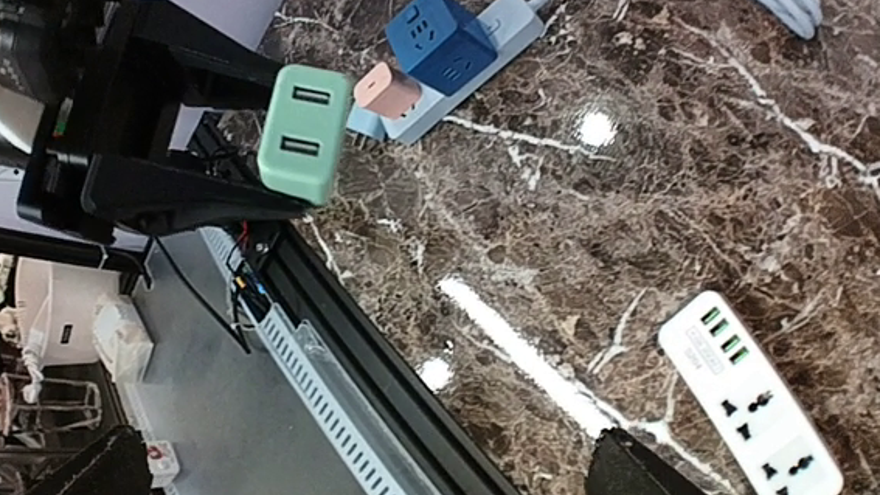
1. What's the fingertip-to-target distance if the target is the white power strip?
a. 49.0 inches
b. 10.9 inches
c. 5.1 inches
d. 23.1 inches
b.
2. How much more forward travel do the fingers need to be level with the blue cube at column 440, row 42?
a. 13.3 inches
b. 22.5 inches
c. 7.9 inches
a.
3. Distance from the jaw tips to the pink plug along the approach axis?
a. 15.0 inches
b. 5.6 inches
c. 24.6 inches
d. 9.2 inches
a.
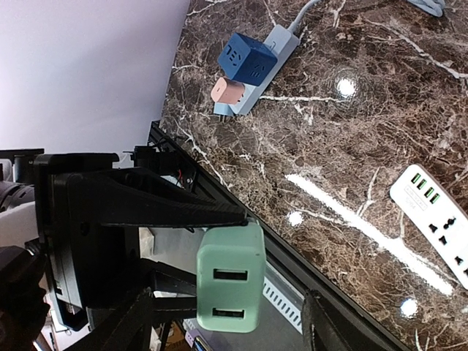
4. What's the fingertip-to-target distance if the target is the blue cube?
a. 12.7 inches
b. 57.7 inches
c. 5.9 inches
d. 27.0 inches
a.
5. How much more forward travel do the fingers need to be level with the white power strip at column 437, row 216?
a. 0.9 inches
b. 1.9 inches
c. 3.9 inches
c.
